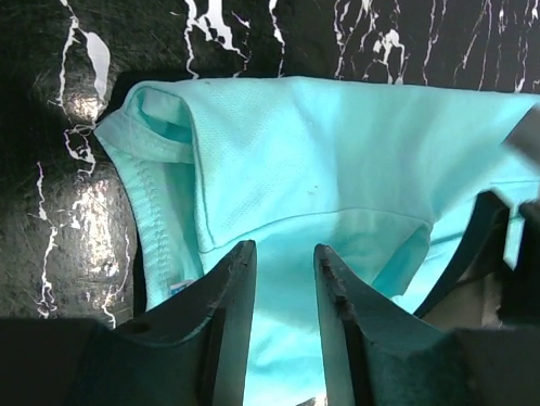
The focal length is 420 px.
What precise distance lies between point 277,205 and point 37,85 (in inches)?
4.77

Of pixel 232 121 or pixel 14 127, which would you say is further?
pixel 232 121

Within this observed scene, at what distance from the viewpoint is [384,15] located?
260 mm

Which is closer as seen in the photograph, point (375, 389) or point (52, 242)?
point (375, 389)

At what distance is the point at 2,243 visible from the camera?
0.18 metres

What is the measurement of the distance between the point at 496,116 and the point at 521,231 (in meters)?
0.16

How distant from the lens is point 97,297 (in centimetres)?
20.9

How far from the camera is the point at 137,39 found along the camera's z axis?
18.3 centimetres

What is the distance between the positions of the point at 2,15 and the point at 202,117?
0.08 m

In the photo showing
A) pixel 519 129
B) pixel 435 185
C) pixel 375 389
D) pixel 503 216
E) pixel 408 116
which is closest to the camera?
pixel 375 389

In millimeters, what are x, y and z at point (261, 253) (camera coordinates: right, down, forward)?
(-4, 29, 241)

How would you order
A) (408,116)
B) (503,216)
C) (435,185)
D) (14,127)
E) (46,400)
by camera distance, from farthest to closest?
(435,185) > (408,116) > (503,216) > (14,127) > (46,400)

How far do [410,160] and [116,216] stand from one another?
204mm

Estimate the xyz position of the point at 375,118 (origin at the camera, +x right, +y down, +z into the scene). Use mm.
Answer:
(70, -56, 277)

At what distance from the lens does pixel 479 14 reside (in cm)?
31.5

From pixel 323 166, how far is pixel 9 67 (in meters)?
0.16

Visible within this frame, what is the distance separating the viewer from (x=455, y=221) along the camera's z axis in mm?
341

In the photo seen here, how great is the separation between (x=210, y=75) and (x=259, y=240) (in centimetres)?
9.0

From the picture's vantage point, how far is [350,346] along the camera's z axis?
0.208 ft

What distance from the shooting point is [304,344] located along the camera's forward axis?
29.0 cm

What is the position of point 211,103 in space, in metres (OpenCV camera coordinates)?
(-0.025, -0.044, 0.188)

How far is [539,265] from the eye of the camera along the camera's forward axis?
0.678 ft
